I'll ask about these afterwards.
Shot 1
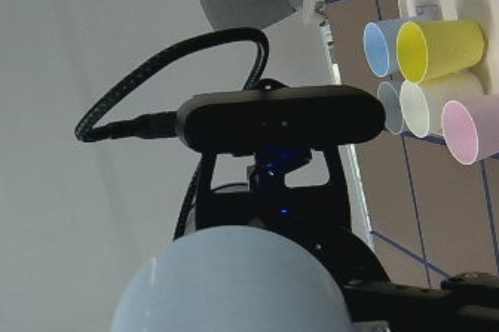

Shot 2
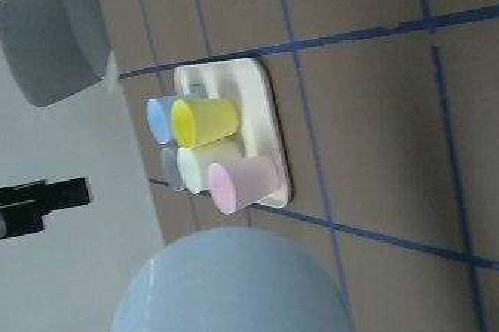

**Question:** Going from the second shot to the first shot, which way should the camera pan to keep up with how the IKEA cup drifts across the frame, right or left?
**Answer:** right

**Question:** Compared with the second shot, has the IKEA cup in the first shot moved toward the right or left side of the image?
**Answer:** right

